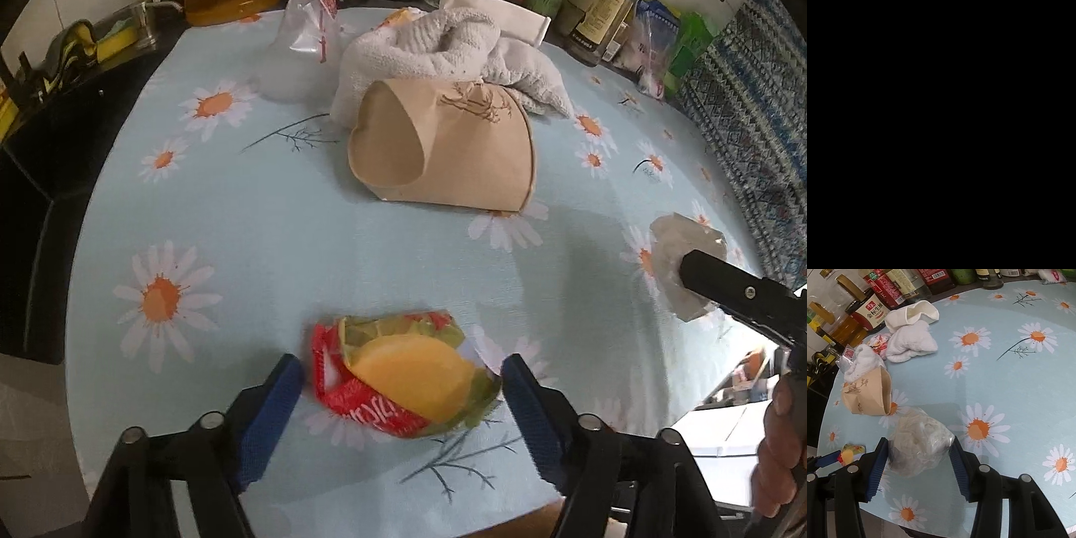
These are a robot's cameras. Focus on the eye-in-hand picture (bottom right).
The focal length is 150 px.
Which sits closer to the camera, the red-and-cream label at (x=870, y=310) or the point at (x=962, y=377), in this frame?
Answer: the point at (x=962, y=377)
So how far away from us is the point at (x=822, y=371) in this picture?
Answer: 467 mm
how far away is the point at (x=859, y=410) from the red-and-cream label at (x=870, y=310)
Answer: 270 mm
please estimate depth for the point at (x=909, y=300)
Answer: 306 mm
